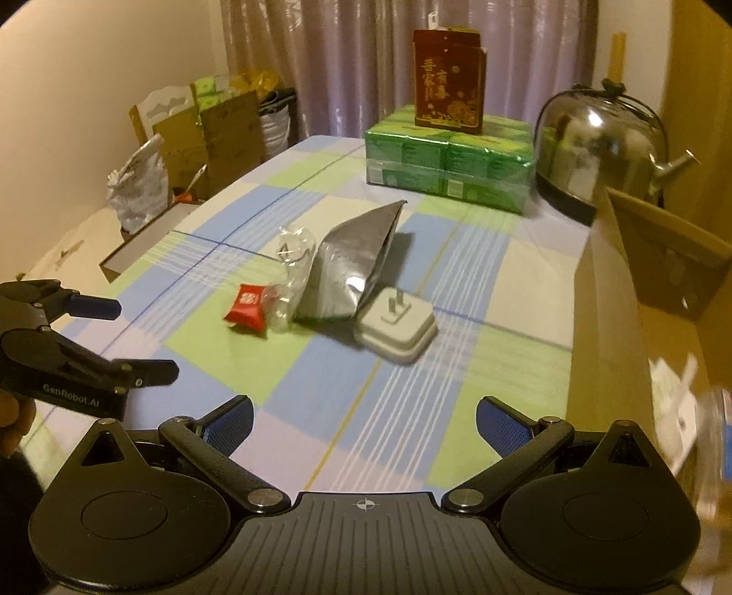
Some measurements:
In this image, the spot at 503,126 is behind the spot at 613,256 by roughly 28.4 cm.
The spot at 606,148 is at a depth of 37.5 cm.
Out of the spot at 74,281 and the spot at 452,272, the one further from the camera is the spot at 74,281.
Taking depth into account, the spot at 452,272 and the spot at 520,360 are 13.3 cm apart.
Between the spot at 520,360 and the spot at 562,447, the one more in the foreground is the spot at 562,447.
